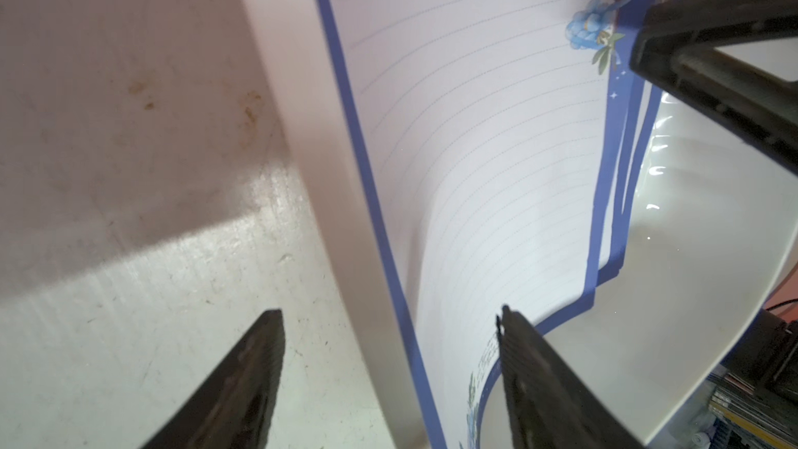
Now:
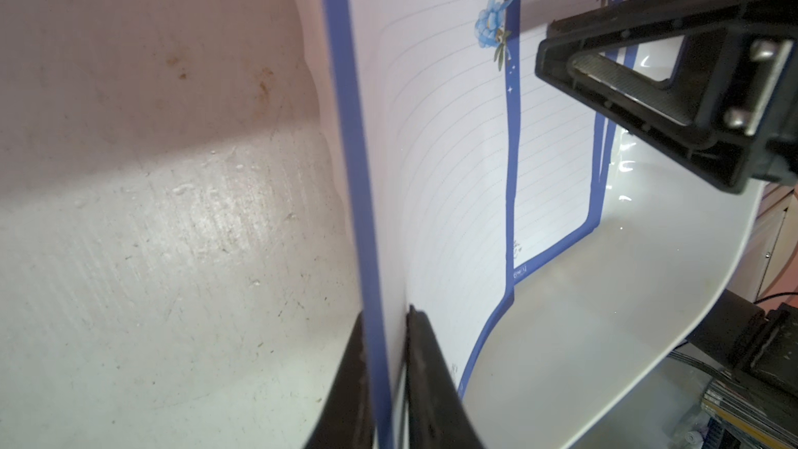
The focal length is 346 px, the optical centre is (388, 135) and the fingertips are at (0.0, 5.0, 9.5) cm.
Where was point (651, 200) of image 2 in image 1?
[682, 207]
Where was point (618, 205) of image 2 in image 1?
[644, 214]
